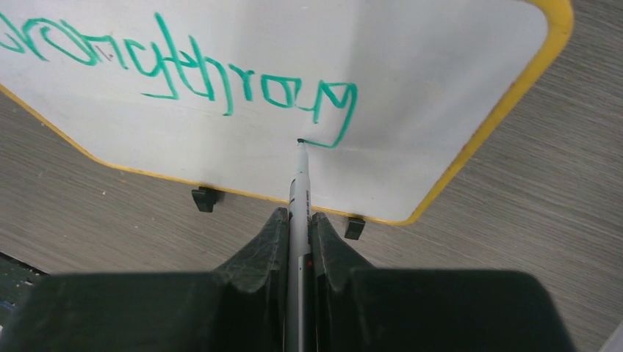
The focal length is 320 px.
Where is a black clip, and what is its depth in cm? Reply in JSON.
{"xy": [206, 196], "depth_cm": 28.5}
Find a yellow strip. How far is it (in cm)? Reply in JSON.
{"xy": [557, 22], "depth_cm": 9.1}
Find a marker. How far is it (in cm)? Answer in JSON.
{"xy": [299, 306], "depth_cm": 9.1}
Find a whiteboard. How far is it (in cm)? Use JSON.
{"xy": [182, 86], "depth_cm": 16.3}
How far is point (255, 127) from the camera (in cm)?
18.4
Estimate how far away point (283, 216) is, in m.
0.132
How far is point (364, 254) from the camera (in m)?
0.308
